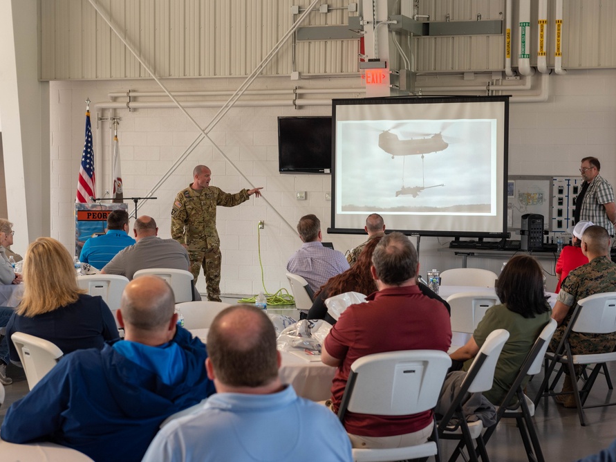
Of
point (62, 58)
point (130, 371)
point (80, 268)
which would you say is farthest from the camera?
point (62, 58)

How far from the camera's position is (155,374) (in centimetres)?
221

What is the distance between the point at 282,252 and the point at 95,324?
578 centimetres

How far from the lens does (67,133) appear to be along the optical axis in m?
9.89

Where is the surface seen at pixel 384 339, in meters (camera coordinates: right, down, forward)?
(0.30, 0.42, 2.84)

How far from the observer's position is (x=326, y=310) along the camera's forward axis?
3939mm

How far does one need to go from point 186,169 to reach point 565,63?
4734 mm

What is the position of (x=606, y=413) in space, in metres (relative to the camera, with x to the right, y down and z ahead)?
(1.95, 1.19, 4.79)

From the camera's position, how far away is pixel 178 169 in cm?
945

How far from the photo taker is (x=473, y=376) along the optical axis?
10.3ft

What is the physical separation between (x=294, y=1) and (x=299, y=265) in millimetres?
4515

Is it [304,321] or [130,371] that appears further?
[304,321]

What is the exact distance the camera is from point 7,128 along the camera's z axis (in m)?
9.51

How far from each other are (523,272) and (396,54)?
522 cm

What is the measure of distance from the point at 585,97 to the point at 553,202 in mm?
1224

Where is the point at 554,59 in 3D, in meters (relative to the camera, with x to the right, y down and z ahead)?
(2.74, -1.90, 8.15)

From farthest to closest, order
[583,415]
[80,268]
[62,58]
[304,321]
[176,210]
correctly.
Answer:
[62,58] → [176,210] → [80,268] → [583,415] → [304,321]

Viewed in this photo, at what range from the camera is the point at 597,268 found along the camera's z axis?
4675 mm

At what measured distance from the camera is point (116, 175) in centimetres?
933

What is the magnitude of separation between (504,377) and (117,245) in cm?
380

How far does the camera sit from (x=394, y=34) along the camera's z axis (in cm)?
823

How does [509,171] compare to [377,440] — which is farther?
[509,171]

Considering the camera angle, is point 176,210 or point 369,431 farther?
point 176,210
